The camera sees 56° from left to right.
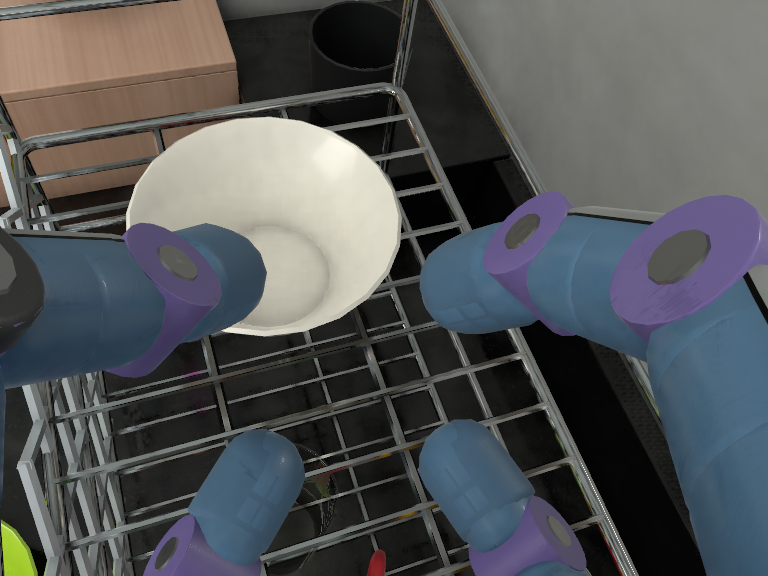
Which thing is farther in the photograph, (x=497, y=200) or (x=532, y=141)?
(x=497, y=200)

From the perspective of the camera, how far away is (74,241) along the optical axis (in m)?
0.107

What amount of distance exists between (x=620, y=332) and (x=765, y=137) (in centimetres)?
33.7

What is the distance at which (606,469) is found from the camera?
57.5cm

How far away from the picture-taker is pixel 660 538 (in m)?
0.522

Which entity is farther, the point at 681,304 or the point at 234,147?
the point at 234,147

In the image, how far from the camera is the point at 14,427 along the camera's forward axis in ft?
1.878

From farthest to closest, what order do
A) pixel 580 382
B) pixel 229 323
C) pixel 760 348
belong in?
pixel 580 382
pixel 229 323
pixel 760 348

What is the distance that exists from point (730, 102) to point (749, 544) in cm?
39.4

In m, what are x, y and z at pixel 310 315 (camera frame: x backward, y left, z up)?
(-0.365, 0.037, -0.014)

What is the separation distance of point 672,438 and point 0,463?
0.072m

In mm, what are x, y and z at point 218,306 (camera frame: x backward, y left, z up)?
(-134, 31, -3)

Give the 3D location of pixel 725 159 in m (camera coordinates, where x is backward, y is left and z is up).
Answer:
(-0.411, -0.196, 0.074)

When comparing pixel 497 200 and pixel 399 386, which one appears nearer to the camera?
pixel 399 386

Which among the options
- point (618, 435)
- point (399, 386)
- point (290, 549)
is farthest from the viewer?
point (618, 435)

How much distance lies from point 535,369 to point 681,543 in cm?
22.0

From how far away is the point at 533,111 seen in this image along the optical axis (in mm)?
602

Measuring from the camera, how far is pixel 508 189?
24.83 inches

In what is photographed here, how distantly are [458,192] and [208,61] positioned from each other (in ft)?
0.826

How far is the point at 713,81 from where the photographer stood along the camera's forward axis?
1.335 feet

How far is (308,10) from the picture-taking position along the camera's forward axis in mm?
723

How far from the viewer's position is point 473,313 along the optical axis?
14.5 centimetres

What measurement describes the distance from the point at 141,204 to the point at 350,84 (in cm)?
30.1
